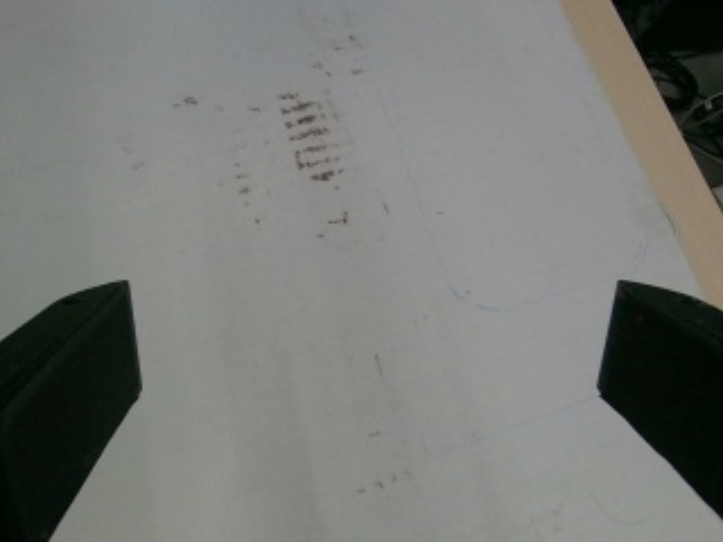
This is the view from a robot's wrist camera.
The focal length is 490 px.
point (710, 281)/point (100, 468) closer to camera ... point (100, 468)
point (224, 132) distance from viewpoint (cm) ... 32.3
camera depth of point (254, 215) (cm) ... 31.1
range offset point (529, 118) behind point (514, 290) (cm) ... 5.3
